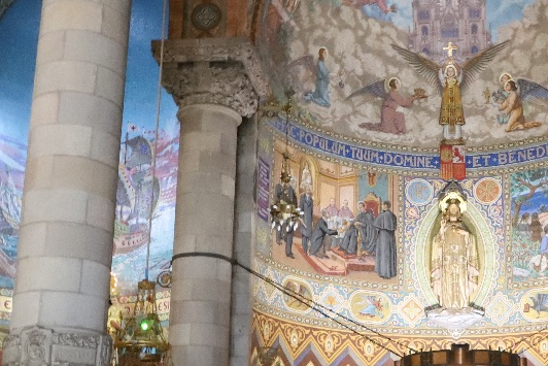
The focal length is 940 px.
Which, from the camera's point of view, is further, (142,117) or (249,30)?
(142,117)

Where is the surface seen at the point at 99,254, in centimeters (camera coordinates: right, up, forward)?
(-160, -68, 907)

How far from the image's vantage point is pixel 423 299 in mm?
20673

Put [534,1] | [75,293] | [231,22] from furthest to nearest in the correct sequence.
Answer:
[534,1] > [231,22] > [75,293]

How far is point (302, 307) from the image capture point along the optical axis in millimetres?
19518

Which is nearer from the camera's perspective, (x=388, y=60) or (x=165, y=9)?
(x=165, y=9)

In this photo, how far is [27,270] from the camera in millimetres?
8929

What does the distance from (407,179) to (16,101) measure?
8.67m

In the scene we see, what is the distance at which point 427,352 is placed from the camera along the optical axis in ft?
46.9

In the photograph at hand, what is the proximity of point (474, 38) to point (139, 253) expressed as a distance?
9113 mm

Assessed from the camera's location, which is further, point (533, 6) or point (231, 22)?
point (533, 6)

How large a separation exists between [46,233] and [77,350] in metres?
1.11

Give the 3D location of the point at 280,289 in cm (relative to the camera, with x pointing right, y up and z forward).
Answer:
(14, -214, 1898)

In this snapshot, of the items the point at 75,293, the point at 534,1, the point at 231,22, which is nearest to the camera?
the point at 75,293

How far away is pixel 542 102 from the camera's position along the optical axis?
816 inches

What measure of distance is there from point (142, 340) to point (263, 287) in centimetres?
612

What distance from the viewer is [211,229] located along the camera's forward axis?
14775mm

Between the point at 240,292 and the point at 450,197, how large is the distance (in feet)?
22.6

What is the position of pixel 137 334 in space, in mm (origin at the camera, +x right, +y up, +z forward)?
(-1802, -2038, 12830)

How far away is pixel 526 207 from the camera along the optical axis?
2056 centimetres

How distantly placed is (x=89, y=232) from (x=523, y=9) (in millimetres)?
14217

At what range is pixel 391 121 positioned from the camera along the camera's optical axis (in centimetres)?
2151

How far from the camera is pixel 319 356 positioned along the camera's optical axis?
776 inches
